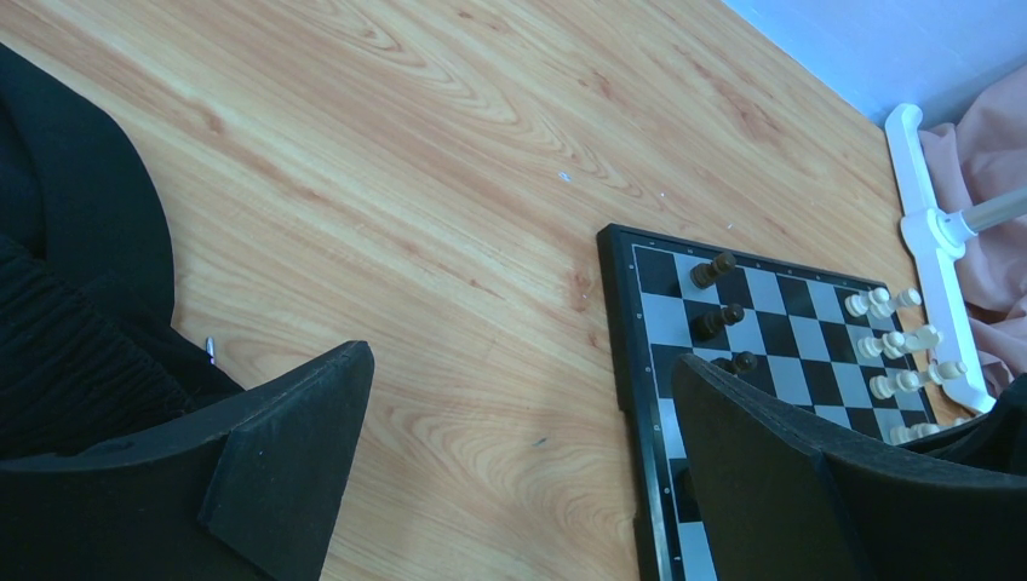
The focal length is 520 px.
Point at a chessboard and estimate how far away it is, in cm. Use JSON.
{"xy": [801, 332], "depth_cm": 36.0}
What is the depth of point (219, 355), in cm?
21.5
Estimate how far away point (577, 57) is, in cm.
39.9
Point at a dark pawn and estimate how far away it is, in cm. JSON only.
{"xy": [711, 271], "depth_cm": 32.3}
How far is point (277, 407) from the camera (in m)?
0.094
